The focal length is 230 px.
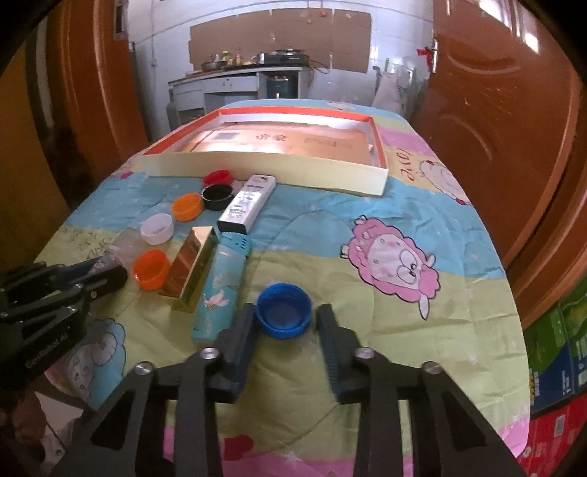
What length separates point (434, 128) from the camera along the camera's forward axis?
0.716 m

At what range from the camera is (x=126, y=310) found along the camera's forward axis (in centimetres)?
12.6

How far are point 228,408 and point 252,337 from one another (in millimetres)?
42

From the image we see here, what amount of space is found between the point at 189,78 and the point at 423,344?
2.149 m

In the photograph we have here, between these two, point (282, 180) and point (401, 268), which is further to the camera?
point (282, 180)

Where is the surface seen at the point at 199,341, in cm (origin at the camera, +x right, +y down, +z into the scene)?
(-4.9, 4.9, 10.9)

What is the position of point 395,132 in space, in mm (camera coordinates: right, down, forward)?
(216, -242, 381)

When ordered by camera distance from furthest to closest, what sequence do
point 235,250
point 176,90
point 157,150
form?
point 176,90
point 157,150
point 235,250

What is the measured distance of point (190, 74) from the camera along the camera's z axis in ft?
4.641

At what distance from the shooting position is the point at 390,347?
111 millimetres

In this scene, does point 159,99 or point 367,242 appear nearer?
point 367,242

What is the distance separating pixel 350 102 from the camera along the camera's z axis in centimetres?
114.1

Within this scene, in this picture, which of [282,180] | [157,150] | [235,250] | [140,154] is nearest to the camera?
[235,250]

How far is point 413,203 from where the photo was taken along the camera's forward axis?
0.670ft

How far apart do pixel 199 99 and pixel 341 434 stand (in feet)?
7.040

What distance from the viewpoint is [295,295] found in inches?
4.91

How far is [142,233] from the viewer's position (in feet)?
0.536

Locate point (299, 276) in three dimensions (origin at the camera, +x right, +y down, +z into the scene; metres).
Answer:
(0.006, 0.016, 0.145)

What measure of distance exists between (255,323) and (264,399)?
40mm

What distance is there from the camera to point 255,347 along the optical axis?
0.113 meters

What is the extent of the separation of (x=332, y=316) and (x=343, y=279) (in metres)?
0.043

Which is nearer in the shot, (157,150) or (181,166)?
(181,166)

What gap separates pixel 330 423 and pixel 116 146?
1.511 ft
